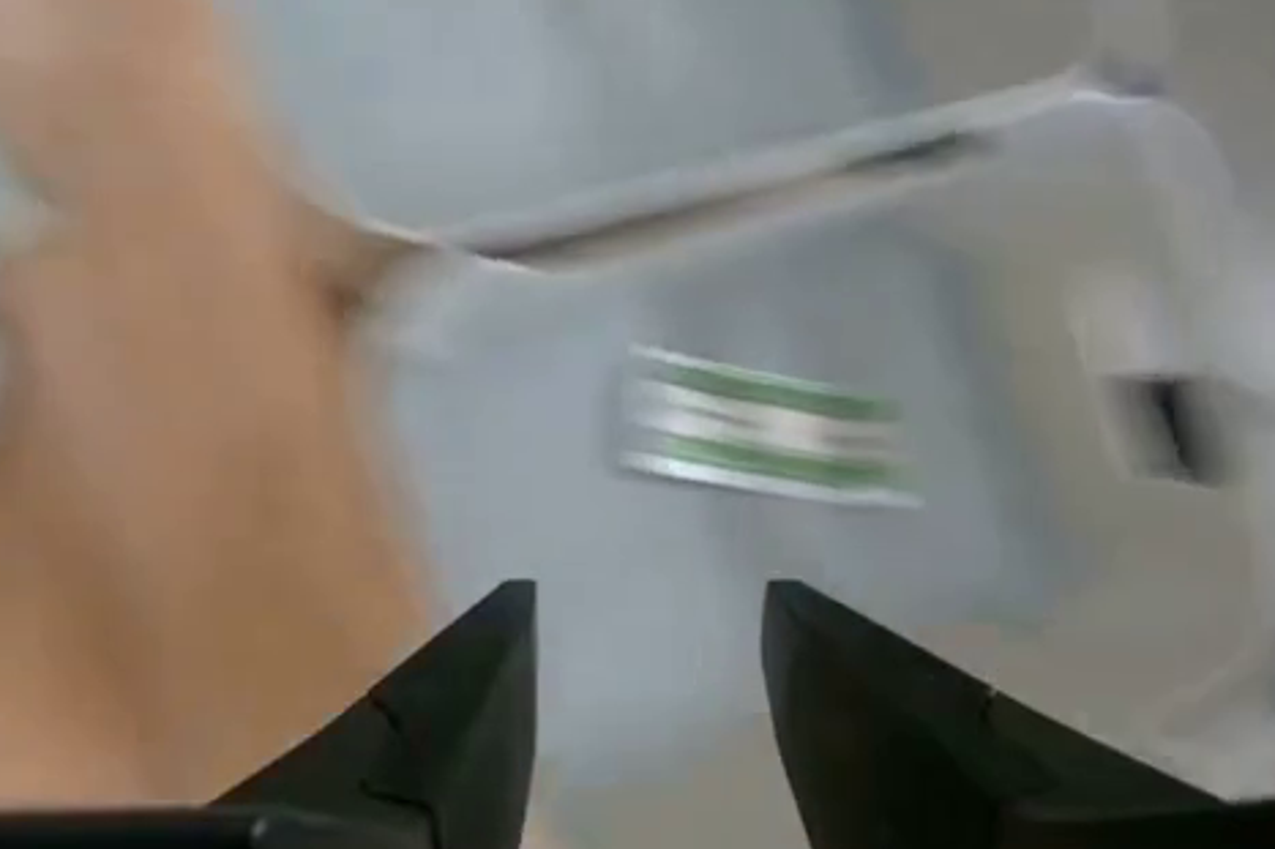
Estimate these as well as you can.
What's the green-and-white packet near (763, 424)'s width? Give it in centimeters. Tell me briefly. 3.4 cm or so.
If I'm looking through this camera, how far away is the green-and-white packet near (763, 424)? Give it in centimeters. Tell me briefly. Maybe 24.8 cm.
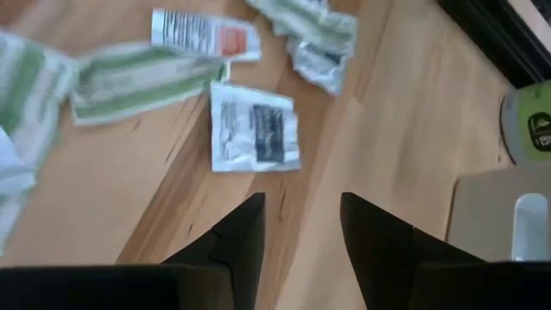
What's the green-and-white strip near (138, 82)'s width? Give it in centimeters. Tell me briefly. 3.4 cm or so.
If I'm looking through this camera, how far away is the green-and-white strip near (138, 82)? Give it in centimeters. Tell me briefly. Maybe 14.0 cm.
